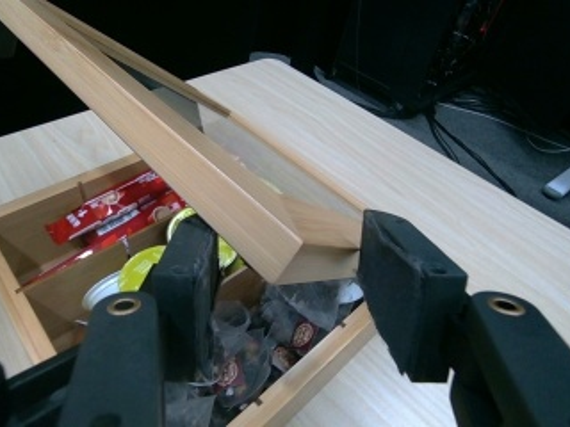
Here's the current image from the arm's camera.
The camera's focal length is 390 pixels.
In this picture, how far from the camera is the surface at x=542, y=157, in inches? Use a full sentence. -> The camera sees the surface at x=542, y=157 at a depth of 70.6 in.
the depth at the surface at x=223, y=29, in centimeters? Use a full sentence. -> From the viewpoint of this photo, the surface at x=223, y=29 is 116.0 cm away.
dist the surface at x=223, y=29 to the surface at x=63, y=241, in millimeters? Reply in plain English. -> Straight-line distance, the surface at x=223, y=29 to the surface at x=63, y=241: 1080 mm.
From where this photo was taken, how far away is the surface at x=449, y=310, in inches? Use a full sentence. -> From the viewpoint of this photo, the surface at x=449, y=310 is 2.9 in away.
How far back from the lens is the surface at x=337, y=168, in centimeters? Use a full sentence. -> The distance between the lens and the surface at x=337, y=168 is 47.0 cm.
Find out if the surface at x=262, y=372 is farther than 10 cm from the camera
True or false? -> True.
